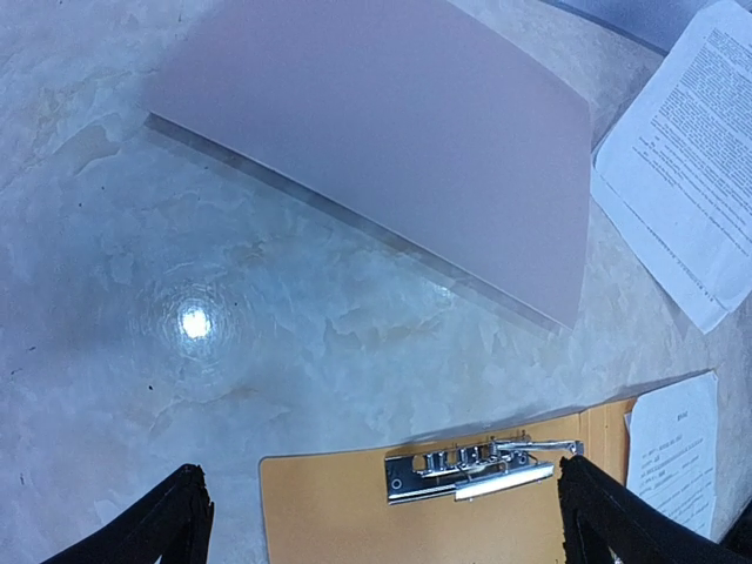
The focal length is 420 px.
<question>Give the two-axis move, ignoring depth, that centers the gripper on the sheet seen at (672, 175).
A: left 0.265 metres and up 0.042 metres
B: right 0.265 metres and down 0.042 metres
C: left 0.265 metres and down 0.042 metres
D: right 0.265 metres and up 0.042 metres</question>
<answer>D</answer>
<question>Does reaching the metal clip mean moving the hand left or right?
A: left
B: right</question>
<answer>B</answer>
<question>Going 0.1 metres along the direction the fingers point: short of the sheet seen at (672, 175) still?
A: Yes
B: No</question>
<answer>A</answer>
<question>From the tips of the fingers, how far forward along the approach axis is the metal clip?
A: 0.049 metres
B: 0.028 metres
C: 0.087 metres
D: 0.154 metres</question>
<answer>C</answer>
